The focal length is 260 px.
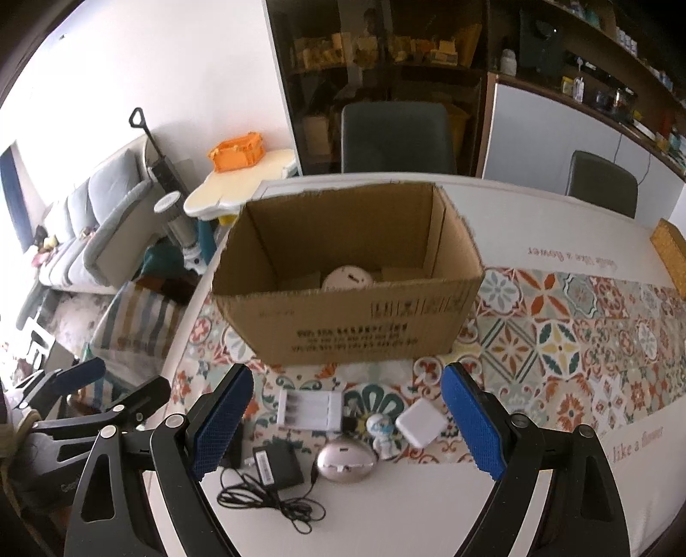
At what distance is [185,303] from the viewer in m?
0.474

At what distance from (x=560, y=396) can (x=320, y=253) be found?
15.45 inches

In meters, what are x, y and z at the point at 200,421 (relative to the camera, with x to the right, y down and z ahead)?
(-0.049, 0.042, 0.071)

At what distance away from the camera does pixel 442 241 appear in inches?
11.57

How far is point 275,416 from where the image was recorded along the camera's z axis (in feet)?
0.941

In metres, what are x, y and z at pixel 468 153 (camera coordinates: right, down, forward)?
(0.588, -0.686, 1.048)

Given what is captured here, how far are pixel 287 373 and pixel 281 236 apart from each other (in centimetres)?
17.7

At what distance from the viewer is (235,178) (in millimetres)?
1233

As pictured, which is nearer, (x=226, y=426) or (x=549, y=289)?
(x=226, y=426)

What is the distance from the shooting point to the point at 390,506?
0.212m

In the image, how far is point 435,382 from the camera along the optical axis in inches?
11.54

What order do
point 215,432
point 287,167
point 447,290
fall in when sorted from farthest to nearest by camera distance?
point 287,167, point 447,290, point 215,432

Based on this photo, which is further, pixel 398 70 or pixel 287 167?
pixel 287 167

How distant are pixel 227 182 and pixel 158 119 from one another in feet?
2.985

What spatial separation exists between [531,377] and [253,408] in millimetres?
362

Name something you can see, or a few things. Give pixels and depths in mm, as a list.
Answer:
- counter (407, 510): 207 mm
- black adapter (277, 465): 227 mm
- white battery charger (310, 409): 284 mm
- cardboard box (350, 296): 201 mm

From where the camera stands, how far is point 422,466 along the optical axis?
236 mm

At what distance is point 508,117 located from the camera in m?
0.705
